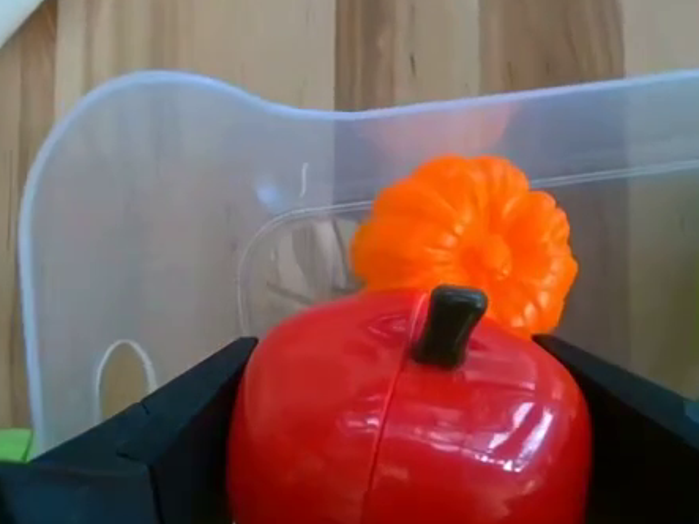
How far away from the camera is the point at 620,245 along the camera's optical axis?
0.149 m

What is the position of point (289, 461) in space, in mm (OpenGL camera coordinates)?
(-8, -27, -70)

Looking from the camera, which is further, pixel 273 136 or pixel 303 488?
pixel 273 136

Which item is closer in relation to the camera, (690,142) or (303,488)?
(303,488)

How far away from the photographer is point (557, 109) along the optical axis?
152 millimetres

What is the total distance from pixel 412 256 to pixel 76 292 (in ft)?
0.348

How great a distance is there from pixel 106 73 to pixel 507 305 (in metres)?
0.136

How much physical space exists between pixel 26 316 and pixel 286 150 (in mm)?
93

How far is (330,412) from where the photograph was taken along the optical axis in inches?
2.78

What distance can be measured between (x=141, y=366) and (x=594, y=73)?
6.35 inches

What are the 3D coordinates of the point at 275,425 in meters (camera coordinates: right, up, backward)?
(-0.011, -0.023, -0.072)

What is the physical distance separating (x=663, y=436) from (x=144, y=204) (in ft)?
0.464

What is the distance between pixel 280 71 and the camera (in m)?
0.156

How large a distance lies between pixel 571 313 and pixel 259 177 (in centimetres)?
10.0

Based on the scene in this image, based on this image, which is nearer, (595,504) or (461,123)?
(595,504)

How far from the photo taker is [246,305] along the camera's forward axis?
151 millimetres

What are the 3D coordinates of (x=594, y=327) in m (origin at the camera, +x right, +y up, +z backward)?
(0.071, -0.019, -0.147)

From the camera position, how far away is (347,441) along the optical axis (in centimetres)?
6.8

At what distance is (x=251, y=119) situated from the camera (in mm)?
155

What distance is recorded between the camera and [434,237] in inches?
4.30

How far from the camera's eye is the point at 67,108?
157 mm
